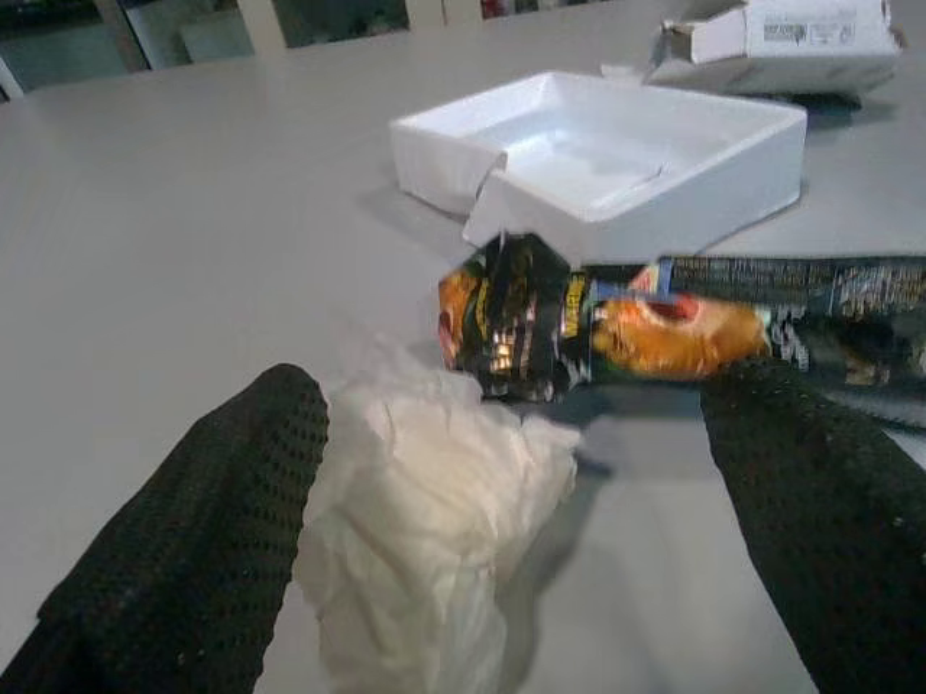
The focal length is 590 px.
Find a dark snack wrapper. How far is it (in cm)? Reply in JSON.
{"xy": [538, 326], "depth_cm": 14.7}
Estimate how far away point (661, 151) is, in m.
0.266
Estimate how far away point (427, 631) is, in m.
0.093
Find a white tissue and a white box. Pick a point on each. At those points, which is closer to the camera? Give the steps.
White tissue: pixel (436, 490), depth ≈ 10.7 cm
White box: pixel (622, 172), depth ≈ 27.7 cm
Compare the depths: 10.7 < 27.7
Closer: white tissue
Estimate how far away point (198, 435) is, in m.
0.076
